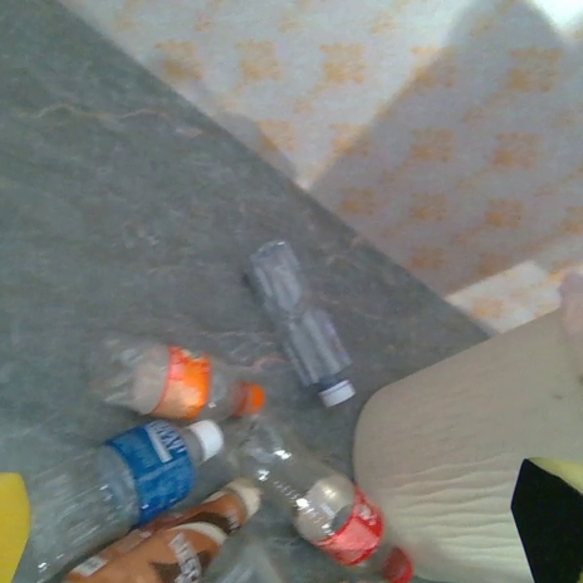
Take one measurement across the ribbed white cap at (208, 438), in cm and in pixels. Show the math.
Physical span ≈ 2.8 cm
Edge pixels: (201, 421), (215, 453)
Span in the image = √((215 − 201)² + (453 − 421)²) = 35 px
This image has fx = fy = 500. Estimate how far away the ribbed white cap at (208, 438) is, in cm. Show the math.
Depth = focal length × physical span / span in the image = 500 × 2.8 / 35 = 40.0 cm
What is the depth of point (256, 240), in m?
0.582
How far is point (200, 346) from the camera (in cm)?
47.7
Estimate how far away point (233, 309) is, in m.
0.519
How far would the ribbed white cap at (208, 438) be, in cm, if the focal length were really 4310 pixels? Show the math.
Depth = focal length × physical span / span in the image = 4310 × 2.8 / 35 = 344.8 cm
